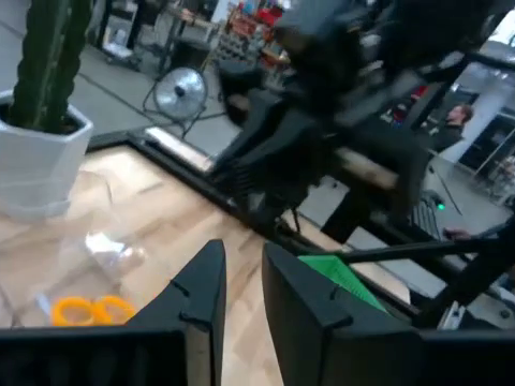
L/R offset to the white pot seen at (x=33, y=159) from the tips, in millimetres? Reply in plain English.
To line the gripper up with the white pot seen at (x=33, y=159), it needs to move 246 millimetres left.

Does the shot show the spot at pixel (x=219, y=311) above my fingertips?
No.

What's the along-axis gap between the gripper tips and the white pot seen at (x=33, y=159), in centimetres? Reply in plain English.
The axial distance from the jaws to the white pot seen at (x=33, y=159) is 34 centimetres.

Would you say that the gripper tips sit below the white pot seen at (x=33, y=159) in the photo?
Yes.

